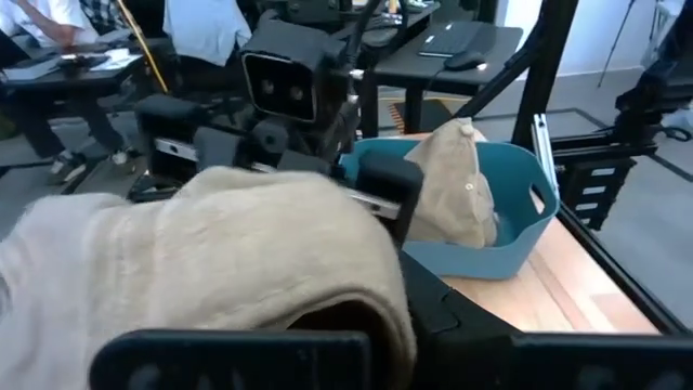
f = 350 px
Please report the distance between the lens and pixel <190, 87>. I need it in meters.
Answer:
Approx. 2.76 meters.
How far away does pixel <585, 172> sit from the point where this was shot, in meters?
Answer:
Approx. 0.69 meters.
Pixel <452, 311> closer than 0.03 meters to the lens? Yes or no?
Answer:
No.
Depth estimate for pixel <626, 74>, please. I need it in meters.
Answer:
Approx. 3.18 meters.
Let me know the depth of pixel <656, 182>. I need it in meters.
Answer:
Approx. 1.98 meters.
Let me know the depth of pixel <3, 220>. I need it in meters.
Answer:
Approx. 2.04 meters.
